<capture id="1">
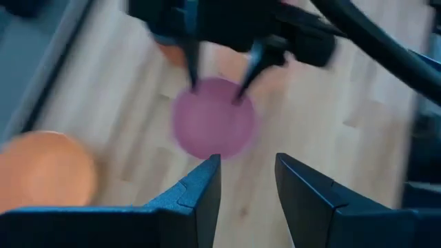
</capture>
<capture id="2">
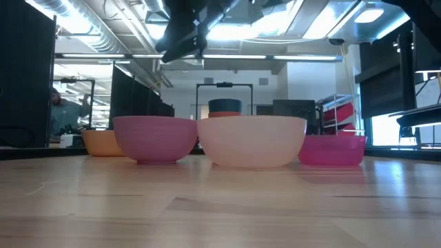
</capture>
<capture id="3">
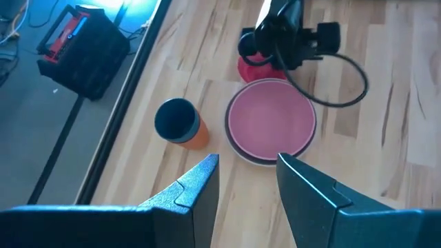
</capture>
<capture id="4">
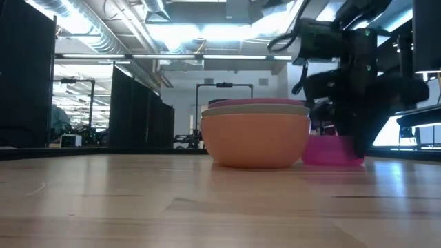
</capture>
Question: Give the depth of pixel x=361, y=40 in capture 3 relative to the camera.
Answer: about 20.5 in

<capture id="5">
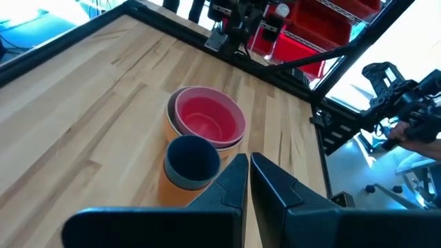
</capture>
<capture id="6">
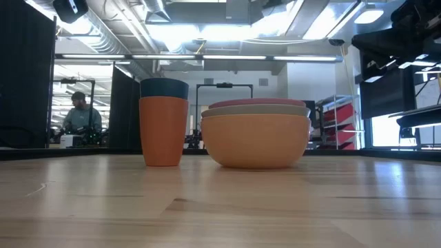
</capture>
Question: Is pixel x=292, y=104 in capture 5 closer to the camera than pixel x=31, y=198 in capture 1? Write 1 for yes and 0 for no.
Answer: 0

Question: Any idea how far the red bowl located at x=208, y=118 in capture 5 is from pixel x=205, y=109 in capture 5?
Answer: about 0.9 in

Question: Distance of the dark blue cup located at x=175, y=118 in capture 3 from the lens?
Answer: about 17.1 in

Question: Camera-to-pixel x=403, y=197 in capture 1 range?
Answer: about 17.6 in

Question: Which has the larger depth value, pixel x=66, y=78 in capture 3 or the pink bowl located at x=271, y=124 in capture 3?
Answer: pixel x=66, y=78 in capture 3

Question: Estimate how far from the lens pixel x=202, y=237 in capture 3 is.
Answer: about 2.9 in

